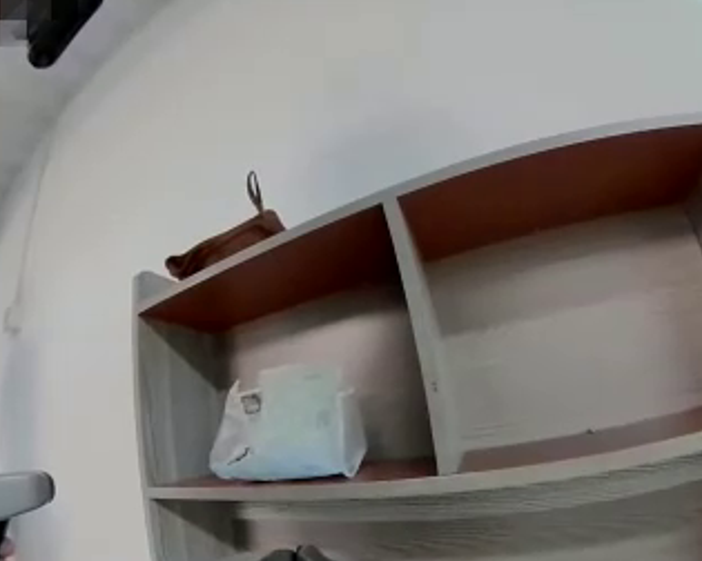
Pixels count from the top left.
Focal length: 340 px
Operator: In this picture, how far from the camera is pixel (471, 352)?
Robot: 33.8 centimeters
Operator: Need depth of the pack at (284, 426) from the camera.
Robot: 25.0 centimeters
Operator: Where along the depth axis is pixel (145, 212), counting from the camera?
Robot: 66.4 centimeters
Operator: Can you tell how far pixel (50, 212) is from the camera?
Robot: 100.3 centimeters
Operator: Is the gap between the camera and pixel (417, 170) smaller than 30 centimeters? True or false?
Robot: false
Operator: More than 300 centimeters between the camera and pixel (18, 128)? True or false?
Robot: false
